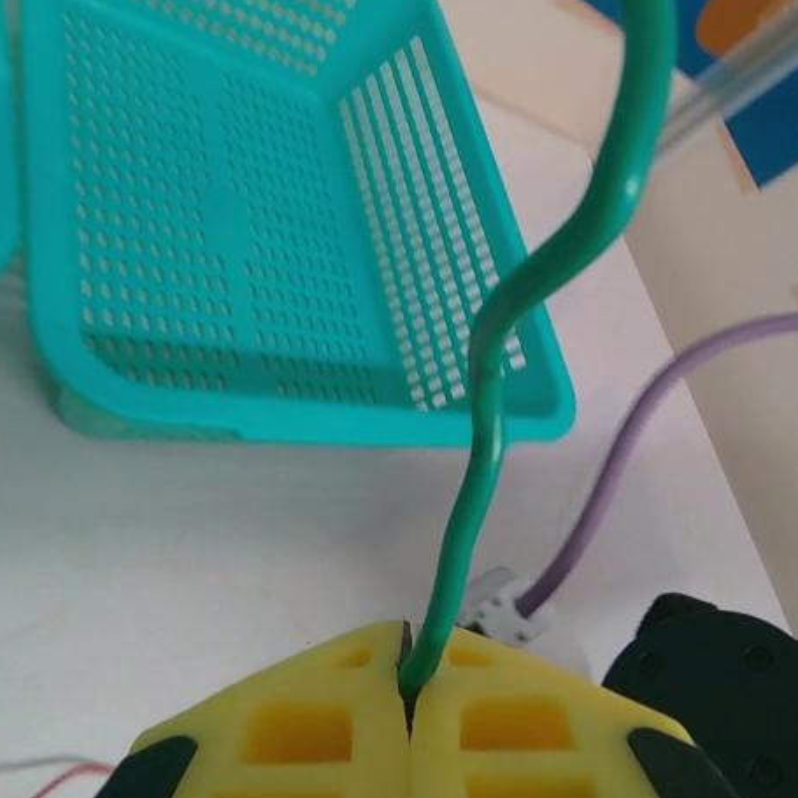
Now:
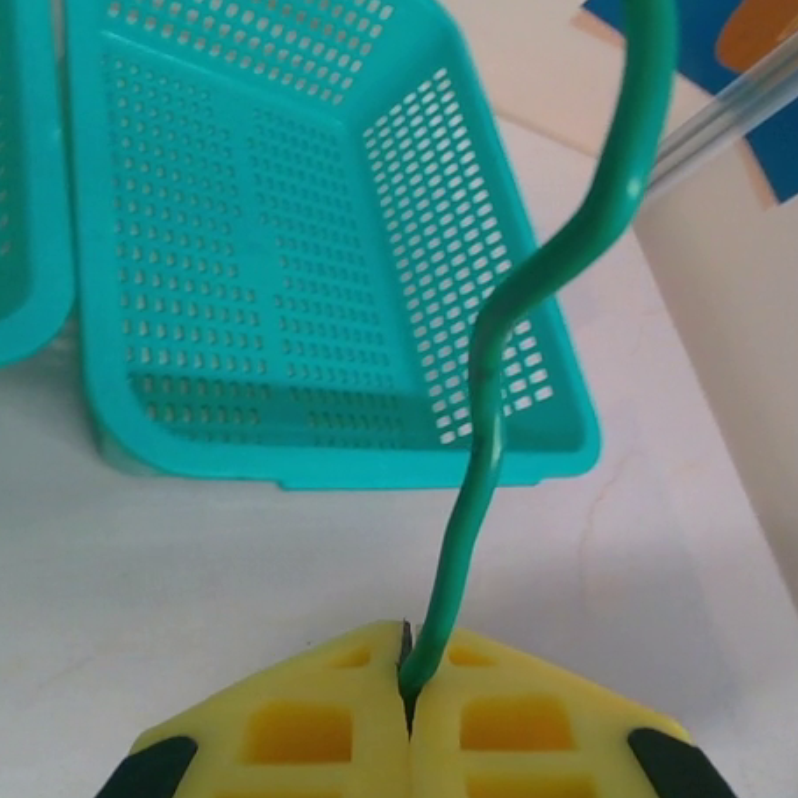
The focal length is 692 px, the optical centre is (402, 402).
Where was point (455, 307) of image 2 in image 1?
[429, 278]
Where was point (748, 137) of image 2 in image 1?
[726, 123]
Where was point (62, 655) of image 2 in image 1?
[12, 618]
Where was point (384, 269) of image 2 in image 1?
[359, 240]
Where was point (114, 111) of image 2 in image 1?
[78, 71]
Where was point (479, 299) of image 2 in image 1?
[454, 270]
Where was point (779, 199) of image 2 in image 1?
[757, 184]
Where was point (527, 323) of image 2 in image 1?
hidden
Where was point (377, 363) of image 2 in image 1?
[350, 335]
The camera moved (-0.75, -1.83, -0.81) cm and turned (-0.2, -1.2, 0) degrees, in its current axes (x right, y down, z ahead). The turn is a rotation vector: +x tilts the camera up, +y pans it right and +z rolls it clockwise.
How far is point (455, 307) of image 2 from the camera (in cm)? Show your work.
Match in image 1: (429, 278)
Lens distortion: small
With the camera's turn undone = (429, 278) rotated by (0.2, 1.2, 0) degrees = (444, 275)
Disparity in y = 275 - 307 = -32 px
Pixels from centre = 275 - 402 = -127 px
Depth = (focal length * move down - pixels from centre * move ahead) / disparity = (692 * (-1.83) - (-127) * (-0.81)) / (-32) = (-1266.36 - 102.87) / (-32) = -1369.23 / (-32) = 42.8 cm
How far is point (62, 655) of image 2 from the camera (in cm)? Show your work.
Match in image 1: (12, 618)
Lens distortion: small
With the camera's turn undone = (12, 618) rotated by (0.2, 1.2, 0) degrees = (31, 613)
Disparity in y = 613 - 655 = -42 px
Pixels from centre = 613 - 402 = 211 px
Depth = (focal length * move down - pixels from centre * move ahead) / disparity = (692 * (-1.83) - 211 * (-0.81)) / (-42) = (-1266.36 - (-170.91)) / (-42) = -1095.45 / (-42) = 26.1 cm
